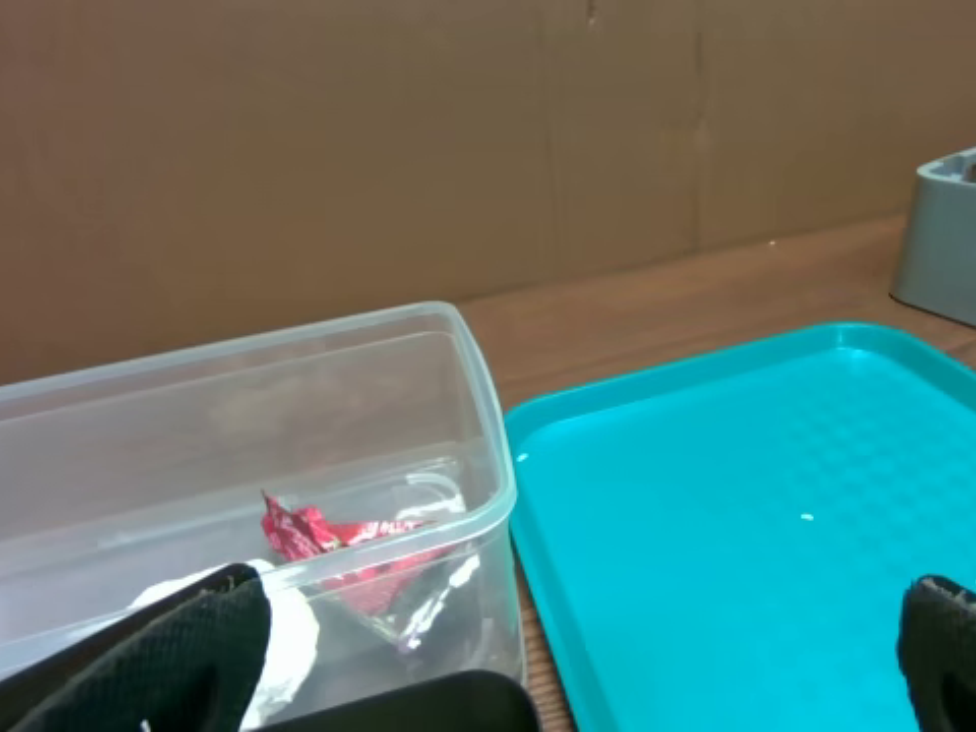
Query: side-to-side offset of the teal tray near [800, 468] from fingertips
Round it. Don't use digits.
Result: Twelve centimetres right.
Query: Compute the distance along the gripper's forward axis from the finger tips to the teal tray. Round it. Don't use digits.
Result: Twenty-four centimetres.
